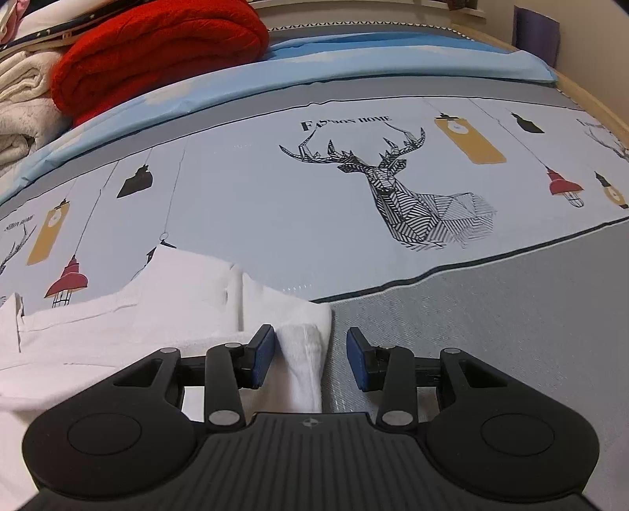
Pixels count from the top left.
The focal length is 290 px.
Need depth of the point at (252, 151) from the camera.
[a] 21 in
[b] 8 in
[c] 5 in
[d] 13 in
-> [d]
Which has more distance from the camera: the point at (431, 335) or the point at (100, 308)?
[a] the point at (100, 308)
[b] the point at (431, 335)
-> [a]
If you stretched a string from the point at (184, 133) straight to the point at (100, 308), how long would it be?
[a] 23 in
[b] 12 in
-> [b]
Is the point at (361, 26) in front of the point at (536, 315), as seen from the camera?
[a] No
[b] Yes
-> [a]
